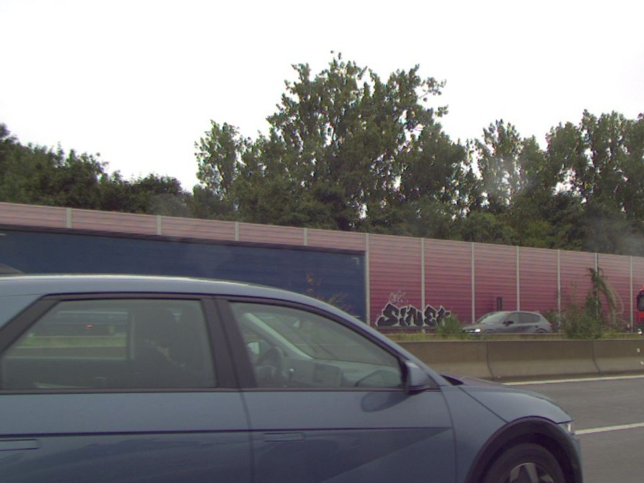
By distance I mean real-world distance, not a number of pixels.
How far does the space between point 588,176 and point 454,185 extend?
57.4ft

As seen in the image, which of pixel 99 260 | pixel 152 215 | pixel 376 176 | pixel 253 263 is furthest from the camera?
pixel 376 176

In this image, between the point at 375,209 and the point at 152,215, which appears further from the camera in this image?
the point at 375,209

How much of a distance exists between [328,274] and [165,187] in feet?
52.4

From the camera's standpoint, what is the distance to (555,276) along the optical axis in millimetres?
44612

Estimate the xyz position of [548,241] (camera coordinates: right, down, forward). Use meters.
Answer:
(18.78, 0.05, 52.99)

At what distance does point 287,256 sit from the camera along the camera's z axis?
2428 centimetres

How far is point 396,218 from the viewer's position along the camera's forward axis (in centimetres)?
4884

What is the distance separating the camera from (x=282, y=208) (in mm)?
42961

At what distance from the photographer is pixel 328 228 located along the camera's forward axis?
3571 centimetres

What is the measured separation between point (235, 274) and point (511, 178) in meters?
52.9

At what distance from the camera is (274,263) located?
23.9m

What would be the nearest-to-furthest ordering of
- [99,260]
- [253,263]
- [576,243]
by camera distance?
[99,260] → [253,263] → [576,243]

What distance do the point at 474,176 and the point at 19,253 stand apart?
6060 cm

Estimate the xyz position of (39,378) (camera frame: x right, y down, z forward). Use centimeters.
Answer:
(-109, 51, 246)

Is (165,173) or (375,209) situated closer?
(165,173)

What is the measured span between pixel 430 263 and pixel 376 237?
4.17 m

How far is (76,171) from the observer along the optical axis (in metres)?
33.4

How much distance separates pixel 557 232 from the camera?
47.6 meters

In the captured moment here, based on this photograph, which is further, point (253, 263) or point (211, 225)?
point (211, 225)

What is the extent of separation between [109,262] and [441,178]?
185 ft

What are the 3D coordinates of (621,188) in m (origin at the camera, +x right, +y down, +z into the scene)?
(33.47, -5.59, 71.96)

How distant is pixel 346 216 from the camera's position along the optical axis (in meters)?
44.8
